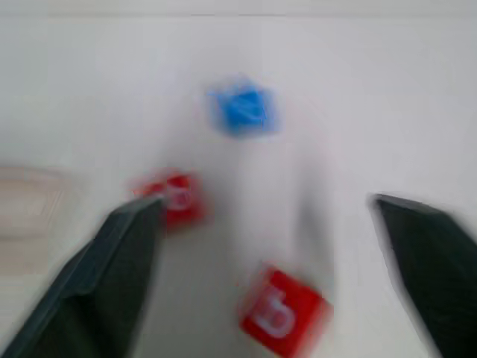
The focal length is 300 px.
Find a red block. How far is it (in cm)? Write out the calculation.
Pixel: (285, 316)
Endpoints: (252, 295), (316, 335)
Span in the image = √((316 − 252)² + (335 − 295)²) = 75 px
Actual span ≈ 3.0 cm
Distance = focal length × actual span ÷ span in the image = 300 × 3.0 ÷ 75 = 12.0 cm
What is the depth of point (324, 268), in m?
0.135
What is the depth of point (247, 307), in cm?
12.8
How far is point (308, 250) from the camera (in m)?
0.143
